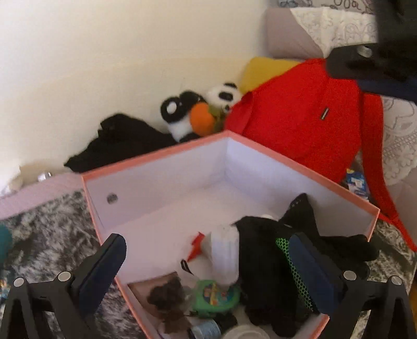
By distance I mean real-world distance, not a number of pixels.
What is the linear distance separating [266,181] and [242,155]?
0.076 m

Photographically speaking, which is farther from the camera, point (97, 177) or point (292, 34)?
point (292, 34)

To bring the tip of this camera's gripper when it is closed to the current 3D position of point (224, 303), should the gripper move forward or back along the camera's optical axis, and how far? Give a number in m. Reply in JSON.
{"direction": "forward", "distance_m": 0.064}

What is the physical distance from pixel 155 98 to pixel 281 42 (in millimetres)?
547

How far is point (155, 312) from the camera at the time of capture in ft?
0.570

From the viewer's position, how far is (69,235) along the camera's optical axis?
292 millimetres

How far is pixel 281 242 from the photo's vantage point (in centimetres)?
20.2

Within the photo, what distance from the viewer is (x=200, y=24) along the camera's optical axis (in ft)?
1.746

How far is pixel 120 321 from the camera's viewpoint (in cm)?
17.8

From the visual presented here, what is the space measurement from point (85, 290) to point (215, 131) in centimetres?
51.8

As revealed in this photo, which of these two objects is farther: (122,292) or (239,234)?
(239,234)

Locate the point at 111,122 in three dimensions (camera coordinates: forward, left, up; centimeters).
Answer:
(55.7, 32.4, 18.4)

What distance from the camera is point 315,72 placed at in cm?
39.1

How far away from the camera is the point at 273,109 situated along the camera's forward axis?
39.9cm

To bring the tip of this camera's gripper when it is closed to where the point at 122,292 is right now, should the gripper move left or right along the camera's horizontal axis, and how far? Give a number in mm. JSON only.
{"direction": "left", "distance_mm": 66}

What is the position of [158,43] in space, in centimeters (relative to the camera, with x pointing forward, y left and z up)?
(51.2, 16.8, 45.9)

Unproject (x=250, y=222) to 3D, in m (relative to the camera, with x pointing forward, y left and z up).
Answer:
(0.241, -0.057, -0.062)

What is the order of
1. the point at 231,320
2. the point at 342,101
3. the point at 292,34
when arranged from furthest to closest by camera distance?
1. the point at 292,34
2. the point at 342,101
3. the point at 231,320

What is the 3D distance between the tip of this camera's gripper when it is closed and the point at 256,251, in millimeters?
116

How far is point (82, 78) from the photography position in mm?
450

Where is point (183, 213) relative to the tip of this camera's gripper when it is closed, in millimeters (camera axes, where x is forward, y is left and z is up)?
(232, 47, -38)

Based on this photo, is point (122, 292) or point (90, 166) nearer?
point (122, 292)

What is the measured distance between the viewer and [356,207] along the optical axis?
0.219m

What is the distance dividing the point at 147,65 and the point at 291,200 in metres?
0.599

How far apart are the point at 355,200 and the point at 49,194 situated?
69.7 centimetres

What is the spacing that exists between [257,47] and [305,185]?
0.718 m

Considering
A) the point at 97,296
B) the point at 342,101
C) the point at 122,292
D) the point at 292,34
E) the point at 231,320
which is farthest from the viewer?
the point at 292,34
